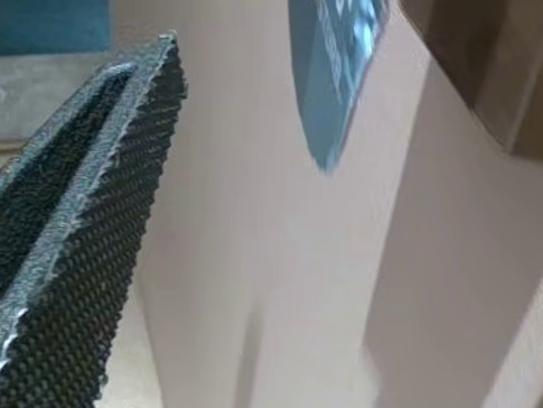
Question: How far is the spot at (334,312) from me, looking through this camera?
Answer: 36.6 centimeters

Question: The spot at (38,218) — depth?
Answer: 9.5 centimeters

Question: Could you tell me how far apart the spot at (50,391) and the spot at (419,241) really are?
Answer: 19.2 centimeters

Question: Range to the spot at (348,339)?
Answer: 35.1 centimeters

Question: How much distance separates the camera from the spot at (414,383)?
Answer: 28.8 centimeters

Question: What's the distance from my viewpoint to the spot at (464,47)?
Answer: 18.9 centimeters

